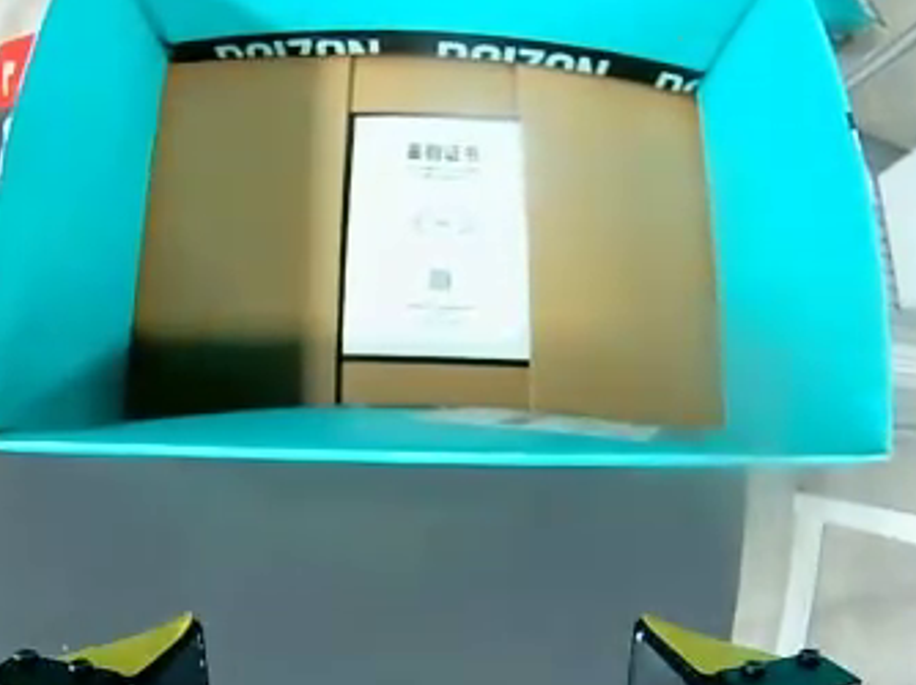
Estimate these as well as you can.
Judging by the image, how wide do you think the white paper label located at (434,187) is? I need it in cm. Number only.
11.2
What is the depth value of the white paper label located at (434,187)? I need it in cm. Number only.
34.8
